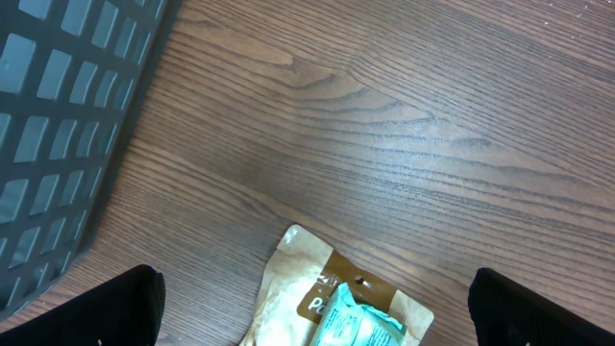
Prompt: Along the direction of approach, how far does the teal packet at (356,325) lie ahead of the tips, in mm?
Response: 99 mm more.

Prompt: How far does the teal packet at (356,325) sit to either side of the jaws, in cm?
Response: Around 3.7 cm right.

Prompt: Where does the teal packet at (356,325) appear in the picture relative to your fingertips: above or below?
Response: In the picture, the teal packet at (356,325) is below the fingertips.

